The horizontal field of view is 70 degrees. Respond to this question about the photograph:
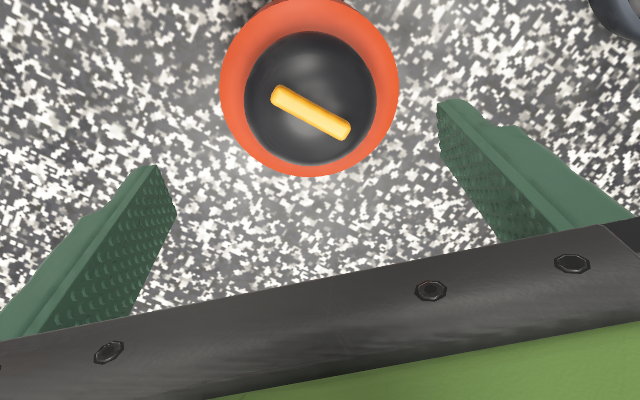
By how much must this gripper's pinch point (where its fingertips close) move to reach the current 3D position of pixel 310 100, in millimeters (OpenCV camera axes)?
(3, -35, 50)

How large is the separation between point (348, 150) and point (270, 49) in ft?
0.223

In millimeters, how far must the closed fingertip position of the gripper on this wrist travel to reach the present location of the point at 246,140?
99

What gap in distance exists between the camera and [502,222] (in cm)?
12.4

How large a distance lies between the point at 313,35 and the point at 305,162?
0.221ft

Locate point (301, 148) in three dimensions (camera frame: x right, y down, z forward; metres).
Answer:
(-0.010, -0.028, 0.249)

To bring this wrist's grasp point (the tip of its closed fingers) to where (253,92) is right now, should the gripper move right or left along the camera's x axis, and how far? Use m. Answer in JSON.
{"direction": "left", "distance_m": 0.027}

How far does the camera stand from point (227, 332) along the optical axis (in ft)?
0.230

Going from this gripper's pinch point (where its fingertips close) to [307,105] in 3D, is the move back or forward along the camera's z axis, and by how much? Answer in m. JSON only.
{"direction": "forward", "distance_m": 0.045}

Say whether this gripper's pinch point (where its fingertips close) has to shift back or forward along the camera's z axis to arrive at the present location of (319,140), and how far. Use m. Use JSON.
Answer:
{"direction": "forward", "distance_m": 0.061}

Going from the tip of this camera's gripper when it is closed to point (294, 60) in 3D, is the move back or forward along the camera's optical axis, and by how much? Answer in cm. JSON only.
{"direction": "forward", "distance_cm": 4.4}

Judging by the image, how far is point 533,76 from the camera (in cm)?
32.0

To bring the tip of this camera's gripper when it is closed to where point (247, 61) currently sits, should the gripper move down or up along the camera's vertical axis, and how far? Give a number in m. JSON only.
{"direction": "up", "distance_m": 0.061}

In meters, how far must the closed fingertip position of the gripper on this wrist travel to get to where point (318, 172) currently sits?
0.103

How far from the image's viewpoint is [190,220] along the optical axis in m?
0.361

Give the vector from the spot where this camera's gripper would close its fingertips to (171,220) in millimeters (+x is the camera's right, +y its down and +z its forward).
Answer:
(-52, 24, 1)

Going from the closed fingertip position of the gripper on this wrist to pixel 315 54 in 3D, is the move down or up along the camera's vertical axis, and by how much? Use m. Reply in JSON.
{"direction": "up", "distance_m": 0.057}

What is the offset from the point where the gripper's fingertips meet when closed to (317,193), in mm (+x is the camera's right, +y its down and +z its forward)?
(6, 11, 170)

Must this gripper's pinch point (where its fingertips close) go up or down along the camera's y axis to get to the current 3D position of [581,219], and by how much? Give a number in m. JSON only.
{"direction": "down", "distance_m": 0.019}

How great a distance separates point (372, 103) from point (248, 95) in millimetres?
66
